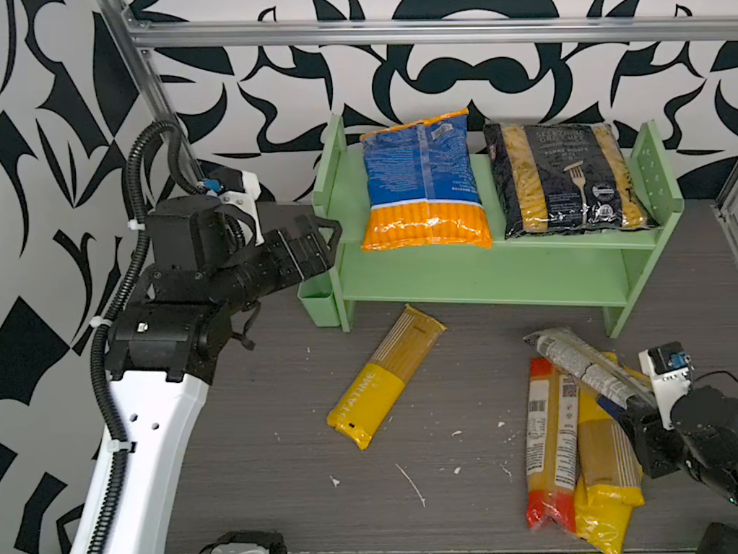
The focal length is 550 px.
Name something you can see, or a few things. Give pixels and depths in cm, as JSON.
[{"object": "black penne pasta bag", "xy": [568, 178], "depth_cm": 80.1}]
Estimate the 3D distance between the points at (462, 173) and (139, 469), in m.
0.556
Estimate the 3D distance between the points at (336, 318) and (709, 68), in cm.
83.3
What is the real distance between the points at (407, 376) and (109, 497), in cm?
58.7
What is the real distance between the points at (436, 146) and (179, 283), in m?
0.480
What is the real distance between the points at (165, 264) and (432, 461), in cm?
55.2
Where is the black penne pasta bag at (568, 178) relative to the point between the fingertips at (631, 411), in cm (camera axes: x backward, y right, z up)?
-8.2, -6.4, 31.9
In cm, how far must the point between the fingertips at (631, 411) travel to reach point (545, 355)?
16.5
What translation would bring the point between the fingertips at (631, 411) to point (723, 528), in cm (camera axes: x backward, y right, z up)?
3.5, 10.4, -13.7
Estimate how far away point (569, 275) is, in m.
0.948
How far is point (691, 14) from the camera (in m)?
0.950
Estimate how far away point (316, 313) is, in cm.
99.6
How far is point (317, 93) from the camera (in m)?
1.064
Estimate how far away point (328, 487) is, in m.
0.848
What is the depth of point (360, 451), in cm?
87.3
